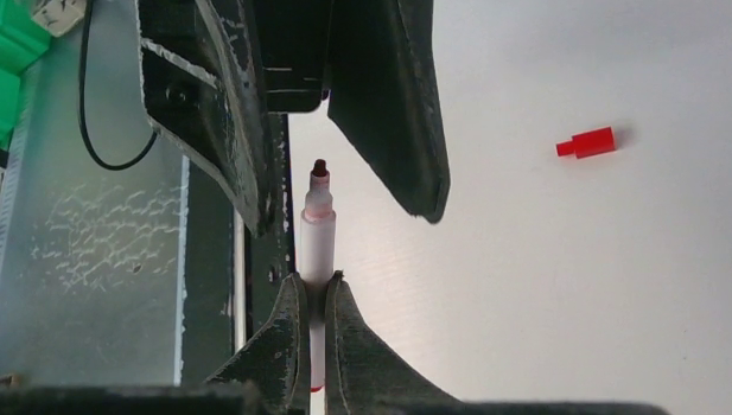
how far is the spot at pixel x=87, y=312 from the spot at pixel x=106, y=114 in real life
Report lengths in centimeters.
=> 26.7cm
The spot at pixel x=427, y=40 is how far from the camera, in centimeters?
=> 13.2cm
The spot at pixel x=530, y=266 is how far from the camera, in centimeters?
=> 33.7cm
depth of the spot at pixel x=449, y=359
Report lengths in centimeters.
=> 33.7cm
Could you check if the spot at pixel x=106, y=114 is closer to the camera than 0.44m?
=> no
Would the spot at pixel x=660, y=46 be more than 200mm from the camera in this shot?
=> yes
